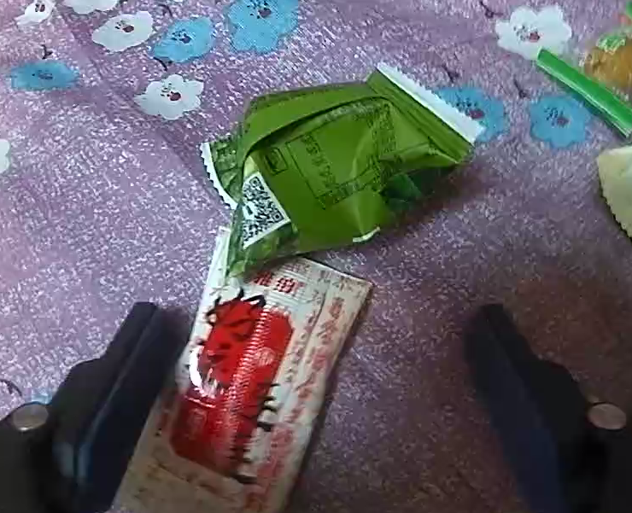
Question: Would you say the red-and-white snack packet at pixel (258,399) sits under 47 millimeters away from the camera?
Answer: Nope

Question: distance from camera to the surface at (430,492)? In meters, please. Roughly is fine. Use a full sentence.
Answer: The camera is separated from the surface at (430,492) by 0.11 meters.

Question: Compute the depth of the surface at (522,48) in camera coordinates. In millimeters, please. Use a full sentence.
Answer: From where the picture was taken, the surface at (522,48) is about 153 millimeters away.

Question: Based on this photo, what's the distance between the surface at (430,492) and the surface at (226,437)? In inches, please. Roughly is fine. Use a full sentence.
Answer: The distance from the surface at (430,492) to the surface at (226,437) is 2 inches.

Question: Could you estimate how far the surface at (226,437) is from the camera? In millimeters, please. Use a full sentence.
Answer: The surface at (226,437) is at a depth of 110 millimeters.

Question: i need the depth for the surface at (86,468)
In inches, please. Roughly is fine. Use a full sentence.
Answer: From where the picture was taken, the surface at (86,468) is about 3 inches away.

